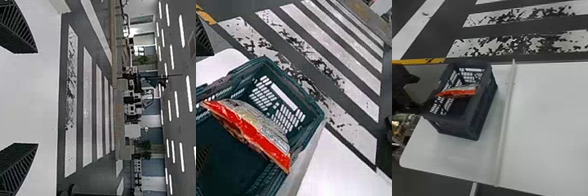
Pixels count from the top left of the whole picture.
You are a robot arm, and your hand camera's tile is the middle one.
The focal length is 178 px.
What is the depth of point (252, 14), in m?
2.373
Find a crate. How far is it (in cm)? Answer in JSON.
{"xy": [315, 104], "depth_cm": 40.4}
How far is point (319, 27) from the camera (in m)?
3.315
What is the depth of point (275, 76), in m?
0.426
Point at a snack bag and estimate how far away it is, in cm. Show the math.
Pixel: (250, 132)
Opposite edges: (216, 100), (290, 155)
Size in pixels = √((290 - 216)² + (155 - 100)²) = 92 px
Actual size ≈ 15.4 cm
Distance from the camera = focal length · actual size / size in pixels = 178 · 15.4 / 92 = 29.8 cm
